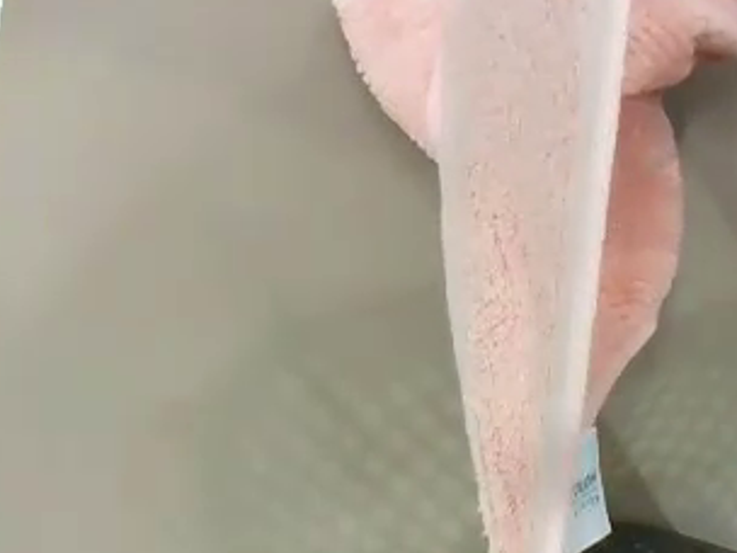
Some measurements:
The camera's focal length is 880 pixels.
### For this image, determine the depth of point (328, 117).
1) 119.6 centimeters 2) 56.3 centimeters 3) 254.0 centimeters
2

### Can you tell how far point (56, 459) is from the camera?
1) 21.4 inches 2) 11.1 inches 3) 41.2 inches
1

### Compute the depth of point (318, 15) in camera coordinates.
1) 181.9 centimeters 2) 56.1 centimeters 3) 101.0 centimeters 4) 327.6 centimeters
2

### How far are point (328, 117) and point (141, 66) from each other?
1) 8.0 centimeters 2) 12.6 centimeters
2

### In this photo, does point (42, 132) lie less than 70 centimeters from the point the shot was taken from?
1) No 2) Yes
2

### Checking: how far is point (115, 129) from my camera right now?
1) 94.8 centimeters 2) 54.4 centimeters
2

